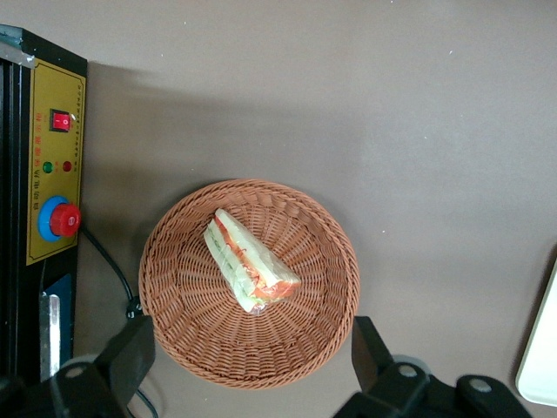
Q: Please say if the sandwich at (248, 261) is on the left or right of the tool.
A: Left
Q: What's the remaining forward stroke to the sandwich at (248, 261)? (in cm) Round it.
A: 22 cm
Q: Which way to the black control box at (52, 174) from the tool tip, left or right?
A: Left
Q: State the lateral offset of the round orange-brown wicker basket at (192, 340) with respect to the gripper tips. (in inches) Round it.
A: 4 in left
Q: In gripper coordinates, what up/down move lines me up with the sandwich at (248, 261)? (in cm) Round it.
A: 4 cm down
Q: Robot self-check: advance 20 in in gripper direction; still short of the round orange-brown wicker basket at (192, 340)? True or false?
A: False
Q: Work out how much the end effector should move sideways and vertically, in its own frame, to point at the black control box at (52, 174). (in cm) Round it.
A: 26 cm left / 6 cm up
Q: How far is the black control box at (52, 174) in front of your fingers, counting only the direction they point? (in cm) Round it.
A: 25 cm
